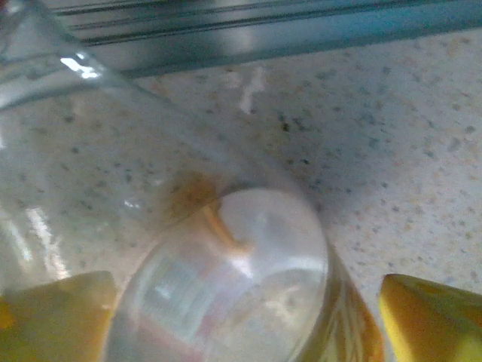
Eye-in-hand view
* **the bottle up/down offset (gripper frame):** 27 mm down.
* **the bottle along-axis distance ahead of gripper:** 21 mm.
